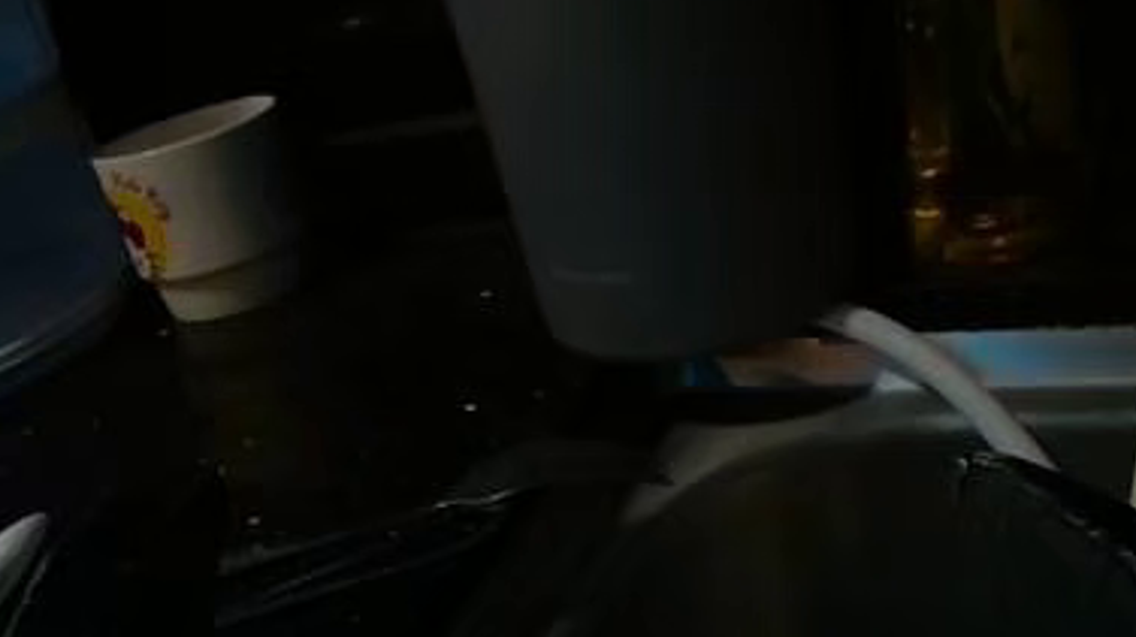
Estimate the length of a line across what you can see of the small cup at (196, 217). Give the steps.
Real size: about 7.2 cm
Edge pixels: (127, 241), (287, 187)
Apparent size = sqrt((287 - 127)^2 + (241 - 187)^2) = 169 px
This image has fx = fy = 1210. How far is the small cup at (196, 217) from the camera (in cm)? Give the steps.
Distance = focal length * real size / apparent size = 1210 * 7.2 / 169 = 51.6 cm
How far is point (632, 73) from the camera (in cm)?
33.6
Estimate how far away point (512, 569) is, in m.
0.32
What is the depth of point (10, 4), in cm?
55.5
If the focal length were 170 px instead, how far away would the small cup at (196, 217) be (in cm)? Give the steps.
Distance = focal length * real size / apparent size = 170 * 7.2 / 169 = 7.2 cm
